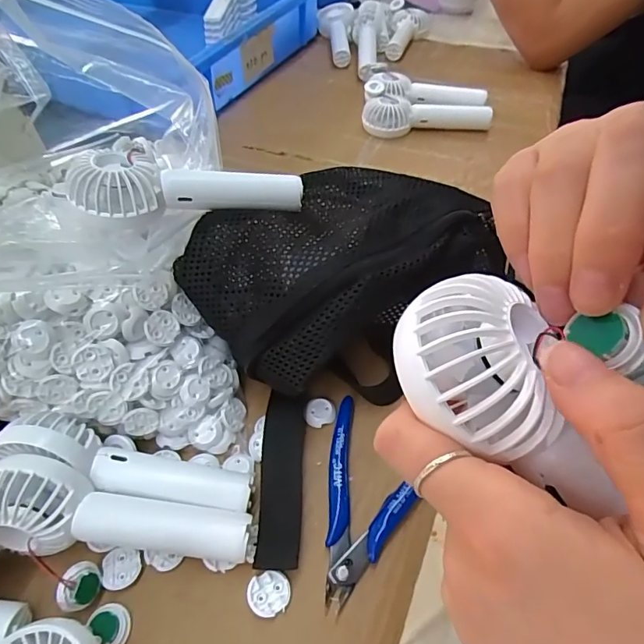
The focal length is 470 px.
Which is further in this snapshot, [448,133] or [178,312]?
[448,133]

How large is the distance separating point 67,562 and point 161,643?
6.8 centimetres

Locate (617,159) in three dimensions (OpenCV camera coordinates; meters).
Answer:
(0.075, -0.041, 0.119)

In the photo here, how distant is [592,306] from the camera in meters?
0.128

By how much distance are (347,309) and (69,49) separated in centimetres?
25.9

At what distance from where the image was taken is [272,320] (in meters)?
0.268

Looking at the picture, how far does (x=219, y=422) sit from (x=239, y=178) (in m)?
0.160

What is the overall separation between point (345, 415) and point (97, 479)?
150 millimetres

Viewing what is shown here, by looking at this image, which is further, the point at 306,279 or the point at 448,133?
the point at 448,133

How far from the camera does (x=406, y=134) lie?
21.16 inches

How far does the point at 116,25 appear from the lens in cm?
28.5

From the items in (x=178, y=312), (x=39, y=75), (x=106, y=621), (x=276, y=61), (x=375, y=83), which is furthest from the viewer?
(x=276, y=61)

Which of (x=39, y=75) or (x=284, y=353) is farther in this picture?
(x=39, y=75)

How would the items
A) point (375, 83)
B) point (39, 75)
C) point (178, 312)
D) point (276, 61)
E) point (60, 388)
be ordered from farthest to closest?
point (276, 61), point (375, 83), point (39, 75), point (178, 312), point (60, 388)

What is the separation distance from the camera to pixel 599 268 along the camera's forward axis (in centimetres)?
12.2

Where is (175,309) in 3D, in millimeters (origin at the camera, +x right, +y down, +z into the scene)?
(-94, -8, 296)

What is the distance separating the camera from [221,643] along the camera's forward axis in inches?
9.24

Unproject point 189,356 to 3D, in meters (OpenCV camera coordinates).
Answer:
(-0.084, 0.022, 0.294)

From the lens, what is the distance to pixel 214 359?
30.7 centimetres

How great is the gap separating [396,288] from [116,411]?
180 mm

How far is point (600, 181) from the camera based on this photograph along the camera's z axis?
12.1 cm

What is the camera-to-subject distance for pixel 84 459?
0.833ft

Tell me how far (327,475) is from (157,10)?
87.8cm
